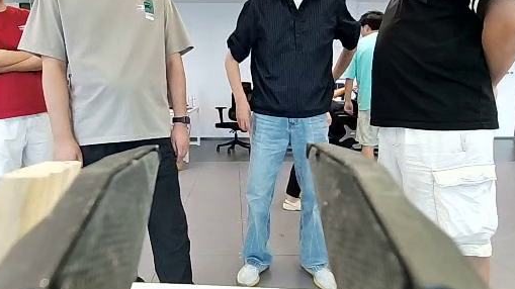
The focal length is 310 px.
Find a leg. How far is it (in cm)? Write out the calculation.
Pixel: (270, 136)
Endpoints: (258, 269), (272, 116)
Span in pixels = sqrt((272 - 258)^2 + (269 - 116)^2) = 154 px
Physical span ≈ 76.8 cm
Distance = focal length * physical span / span in pixels = 310 * 76.8 / 154 = 154.6 cm
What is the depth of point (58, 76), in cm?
95.9
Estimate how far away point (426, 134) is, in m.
0.859
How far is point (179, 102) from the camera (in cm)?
114.7
